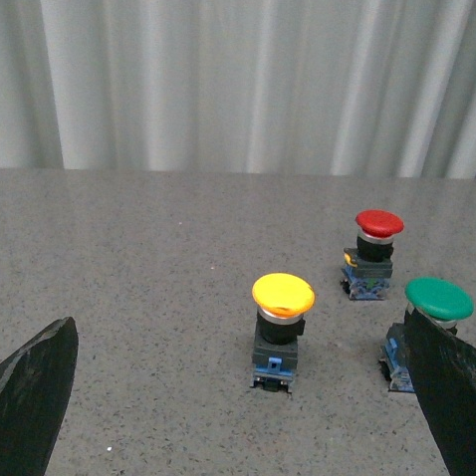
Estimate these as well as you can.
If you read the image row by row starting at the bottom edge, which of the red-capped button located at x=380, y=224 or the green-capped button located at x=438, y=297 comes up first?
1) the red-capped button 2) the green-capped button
2
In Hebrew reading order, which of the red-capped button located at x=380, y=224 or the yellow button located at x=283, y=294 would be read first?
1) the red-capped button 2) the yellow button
1
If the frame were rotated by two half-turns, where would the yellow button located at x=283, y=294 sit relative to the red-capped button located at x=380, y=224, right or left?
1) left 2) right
1
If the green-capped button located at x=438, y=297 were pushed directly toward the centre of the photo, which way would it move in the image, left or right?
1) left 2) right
1
